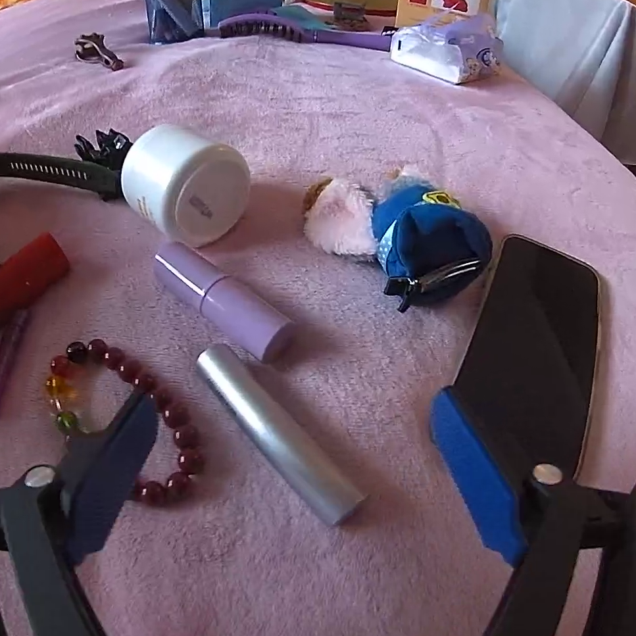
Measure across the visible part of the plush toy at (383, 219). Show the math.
True span: about 9.1 cm
Edges: (329, 178), (467, 285)
Span in the image = sqrt((467 - 329)^2 + (285 - 178)^2) = 175 px
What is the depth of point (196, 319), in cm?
17.9
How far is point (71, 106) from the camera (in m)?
0.306
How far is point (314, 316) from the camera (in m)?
0.183
